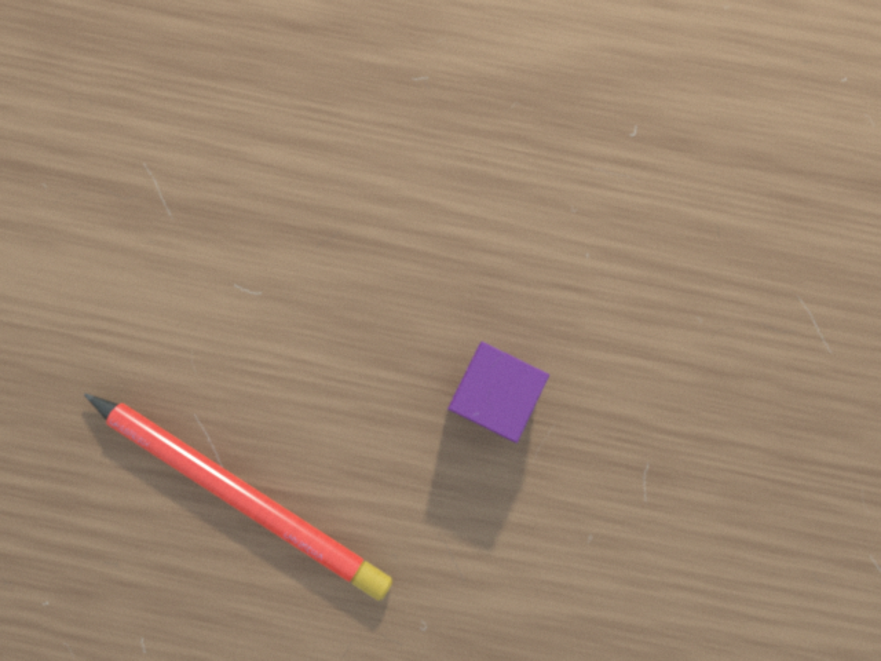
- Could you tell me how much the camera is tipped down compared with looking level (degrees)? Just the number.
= 85
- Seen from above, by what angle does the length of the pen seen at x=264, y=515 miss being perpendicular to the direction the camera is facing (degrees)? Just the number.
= 32
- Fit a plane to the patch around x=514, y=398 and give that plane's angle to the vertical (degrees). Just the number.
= 90
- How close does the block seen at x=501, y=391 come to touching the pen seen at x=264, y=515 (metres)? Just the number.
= 0.06
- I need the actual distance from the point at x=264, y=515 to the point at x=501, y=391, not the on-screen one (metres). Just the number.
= 0.09
